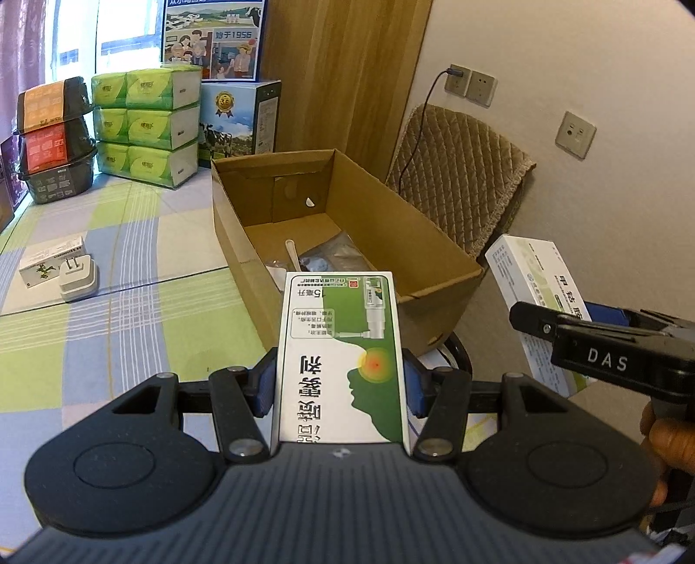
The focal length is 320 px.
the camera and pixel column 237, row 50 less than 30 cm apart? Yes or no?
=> No
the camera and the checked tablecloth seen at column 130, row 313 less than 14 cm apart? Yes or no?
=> No
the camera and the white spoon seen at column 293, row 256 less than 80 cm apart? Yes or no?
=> Yes
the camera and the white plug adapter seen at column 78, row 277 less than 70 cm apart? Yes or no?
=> Yes
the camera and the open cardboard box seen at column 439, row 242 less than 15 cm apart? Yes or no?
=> No
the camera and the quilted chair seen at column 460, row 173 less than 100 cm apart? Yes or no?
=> Yes
